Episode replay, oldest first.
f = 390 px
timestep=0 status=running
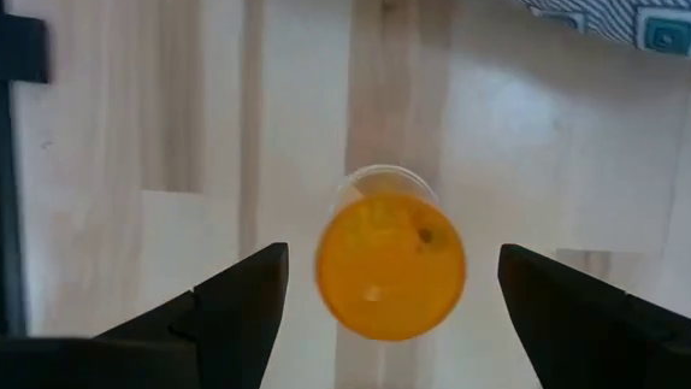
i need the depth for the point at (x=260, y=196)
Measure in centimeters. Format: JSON {"result_cm": 16.6}
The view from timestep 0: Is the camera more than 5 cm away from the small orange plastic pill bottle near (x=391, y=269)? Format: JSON {"result": true}
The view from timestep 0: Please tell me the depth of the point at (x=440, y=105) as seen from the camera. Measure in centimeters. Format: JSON {"result_cm": 15.5}
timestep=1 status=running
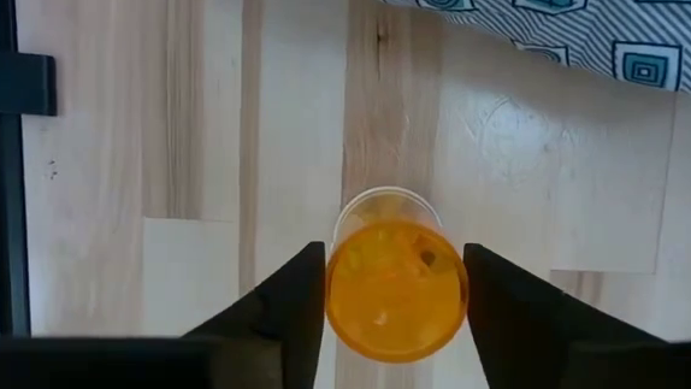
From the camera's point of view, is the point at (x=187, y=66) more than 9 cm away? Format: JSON {"result": true}
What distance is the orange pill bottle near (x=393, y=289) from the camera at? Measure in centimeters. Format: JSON {"result_cm": 9.3}
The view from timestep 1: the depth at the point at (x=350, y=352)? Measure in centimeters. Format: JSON {"result_cm": 17.3}
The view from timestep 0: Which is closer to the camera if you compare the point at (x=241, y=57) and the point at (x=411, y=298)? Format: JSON {"result": "point at (x=411, y=298)"}
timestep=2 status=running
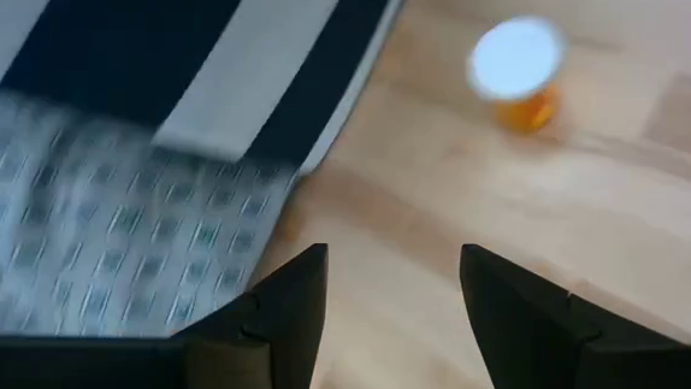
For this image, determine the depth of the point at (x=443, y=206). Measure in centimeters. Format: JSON {"result_cm": 27.2}
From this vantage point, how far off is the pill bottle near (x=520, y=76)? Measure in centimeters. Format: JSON {"result_cm": 19.9}
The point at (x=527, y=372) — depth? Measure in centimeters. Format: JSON {"result_cm": 7.1}
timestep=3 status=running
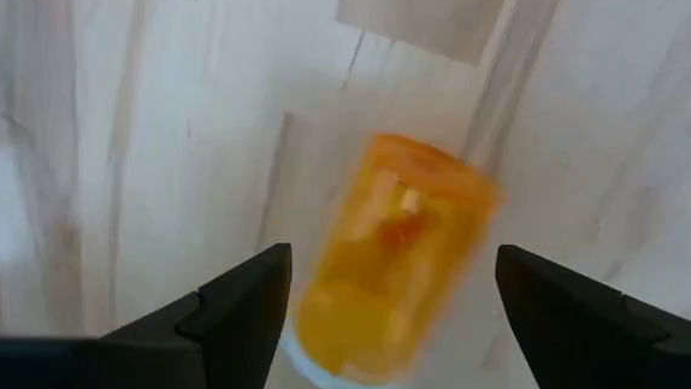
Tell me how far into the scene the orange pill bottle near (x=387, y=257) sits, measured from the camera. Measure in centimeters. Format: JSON {"result_cm": 11.9}
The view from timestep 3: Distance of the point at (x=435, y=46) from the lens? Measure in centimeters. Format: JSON {"result_cm": 10.8}
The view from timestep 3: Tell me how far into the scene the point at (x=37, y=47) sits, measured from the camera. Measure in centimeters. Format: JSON {"result_cm": 14.0}
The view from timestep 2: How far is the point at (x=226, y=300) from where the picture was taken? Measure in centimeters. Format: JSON {"result_cm": 30.2}
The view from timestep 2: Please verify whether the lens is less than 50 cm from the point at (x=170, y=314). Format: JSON {"result": true}
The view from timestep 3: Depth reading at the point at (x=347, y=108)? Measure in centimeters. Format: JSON {"result_cm": 12.2}
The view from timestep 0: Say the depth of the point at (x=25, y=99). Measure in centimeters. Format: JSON {"result_cm": 16.9}
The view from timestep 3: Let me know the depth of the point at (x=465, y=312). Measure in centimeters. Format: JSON {"result_cm": 14.0}
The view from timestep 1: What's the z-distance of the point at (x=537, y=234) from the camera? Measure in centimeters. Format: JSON {"result_cm": 16.1}
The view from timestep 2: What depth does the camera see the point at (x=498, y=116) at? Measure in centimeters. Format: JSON {"result_cm": 25.6}
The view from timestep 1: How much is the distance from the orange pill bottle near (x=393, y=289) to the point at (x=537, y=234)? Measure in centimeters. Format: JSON {"result_cm": 9.6}
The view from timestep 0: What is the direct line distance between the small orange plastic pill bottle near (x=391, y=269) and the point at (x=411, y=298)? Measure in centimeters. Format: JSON {"result_cm": 0.8}
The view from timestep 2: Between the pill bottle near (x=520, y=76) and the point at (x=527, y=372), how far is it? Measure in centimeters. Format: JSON {"result_cm": 16.8}
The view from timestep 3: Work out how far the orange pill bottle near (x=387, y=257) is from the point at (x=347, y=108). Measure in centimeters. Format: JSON {"result_cm": 4.7}
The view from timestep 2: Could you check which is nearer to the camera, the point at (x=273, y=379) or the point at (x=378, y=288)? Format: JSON {"result": "point at (x=273, y=379)"}
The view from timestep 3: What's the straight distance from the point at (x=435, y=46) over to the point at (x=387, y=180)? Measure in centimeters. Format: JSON {"result_cm": 4.0}
